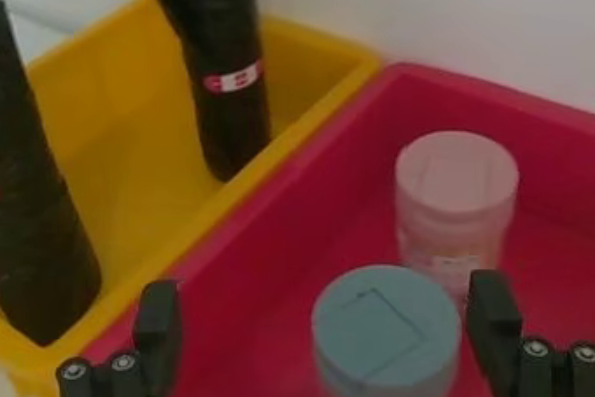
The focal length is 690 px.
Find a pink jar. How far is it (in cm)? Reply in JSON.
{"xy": [455, 177], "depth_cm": 28.1}
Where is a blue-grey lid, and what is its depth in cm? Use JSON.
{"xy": [385, 322], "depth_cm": 22.8}
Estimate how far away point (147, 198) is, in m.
0.405
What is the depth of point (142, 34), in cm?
45.2
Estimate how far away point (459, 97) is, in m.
0.350
